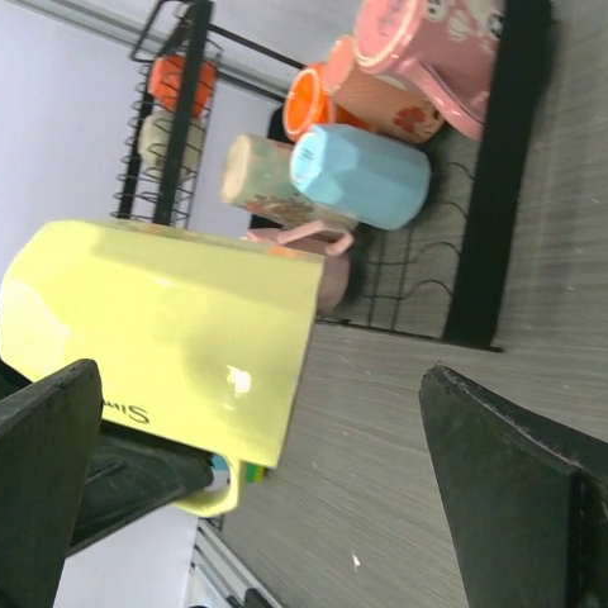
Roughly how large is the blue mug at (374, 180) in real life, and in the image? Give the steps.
Physical size ≈ 12.9 cm
Edge pixels: (292, 153), (426, 197)
Size in the image = √((426 − 292)² + (197 − 153)²) = 141 px
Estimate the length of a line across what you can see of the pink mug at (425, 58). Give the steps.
Physical size ≈ 10.4 cm
Edge pixels: (355, 46), (492, 70)
Size in the image = √((492 − 355)² + (70 − 46)²) = 139 px
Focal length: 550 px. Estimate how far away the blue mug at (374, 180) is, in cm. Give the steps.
Distance = focal length × physical size ÷ size in the image = 550 × 12.9 ÷ 141 = 50.3 cm
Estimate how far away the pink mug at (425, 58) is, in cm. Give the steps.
Distance = focal length × physical size ÷ size in the image = 550 × 10.4 ÷ 139 = 41.2 cm
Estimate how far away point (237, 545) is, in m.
0.776
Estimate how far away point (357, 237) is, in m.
0.626
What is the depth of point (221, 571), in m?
0.797
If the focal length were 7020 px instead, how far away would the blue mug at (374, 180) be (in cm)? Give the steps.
Distance = focal length × physical size ÷ size in the image = 7020 × 12.9 ÷ 141 = 642.3 cm
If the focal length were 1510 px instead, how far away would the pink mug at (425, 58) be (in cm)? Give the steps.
Distance = focal length × physical size ÷ size in the image = 1510 × 10.4 ÷ 139 = 113.0 cm
